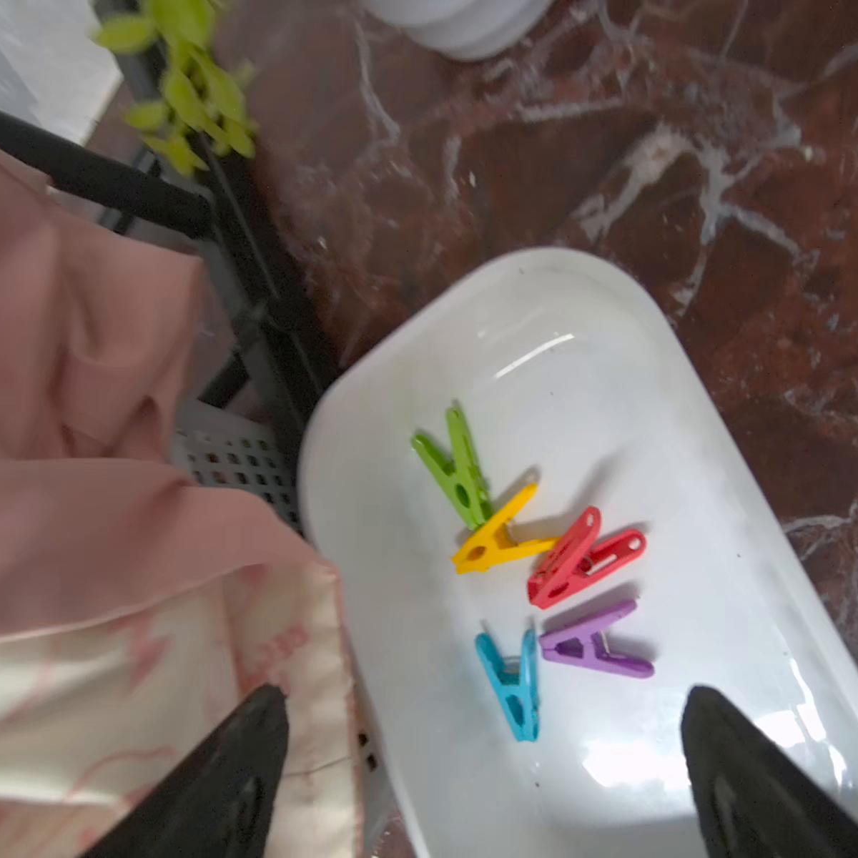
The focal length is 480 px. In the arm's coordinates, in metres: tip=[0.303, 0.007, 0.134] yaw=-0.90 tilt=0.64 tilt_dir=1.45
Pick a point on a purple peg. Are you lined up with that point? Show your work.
Purple peg: pixel (575, 645)
Where the gripper would land, going straight down: (618, 553)
Error right in the picture ≈ -0.020 m
Error up in the picture ≈ -0.043 m
Picture right, in the arm's axes = (cos(yaw), sin(yaw)) = (cos(-0.90), sin(-0.90)) = (0.622, -0.783)
Picture up, in the arm's axes = (-sin(yaw), cos(yaw)) = (0.783, 0.622)
Move = error right × picture right + error up × picture up = -0.020 × (0.622, -0.783) + (-0.043) × (0.783, 0.622) = (-0.046, -0.011) m
Goal = tip + move = (0.303, 0.007) + (-0.046, -0.011) = (0.257, -0.004) m
Length of the move = √((-0.046)² + (-0.011)²) = 0.047 m
Lined up (within 0.02 m)? 0.047 ≥ 0.02, so no
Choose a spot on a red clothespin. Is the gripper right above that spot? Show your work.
Red clothespin: pixel (579, 561)
Where the gripper would land, going straight down: (618, 553)
Error right in the picture ≈ -0.017 m
Error up in the picture ≈ -0.006 m
Picture right, in the arm's axes = (cos(yaw), sin(yaw)) = (cos(-0.90), sin(-0.90)) = (0.622, -0.783)
Picture up, in the arm's axes = (-sin(yaw), cos(yaw)) = (0.783, 0.622)
Move = error right × picture right + error up × picture up = -0.017 × (0.622, -0.783) + (-0.006) × (0.783, 0.622) = (-0.015, 0.010) m
Goal = tip + move = (0.303, 0.007) + (-0.015, 0.010) = (0.288, 0.017) m
Length of the move = √((-0.015)² + 0.010²) = 0.018 m
Lined up (within 0.02 m)? 0.018 < 0.02, so yes
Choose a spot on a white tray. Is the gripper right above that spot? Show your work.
White tray: pixel (546, 341)
Where the gripper would land, going straight down: (618, 553)
Error right in the picture ≈ -0.033 m
Error up in the picture ≈ 0.085 m
Picture right, in the arm's axes = (cos(yaw), sin(yaw)) = (cos(-0.90), sin(-0.90)) = (0.622, -0.783)
Picture up, in the arm's axes = (-sin(yaw), cos(yaw)) = (0.783, 0.622)
Move = error right × picture right + error up × picture up = -0.033 × (0.622, -0.783) + 0.085 × (0.783, 0.622) = (0.046, 0.079) m
Goal = tip + move = (0.303, 0.007) + (0.046, 0.079) = (0.349, 0.086) m
Length of the move = √(0.046² + 0.079²) = 0.091 m
Lined up (within 0.02 m)? 0.091 ≥ 0.02, so no
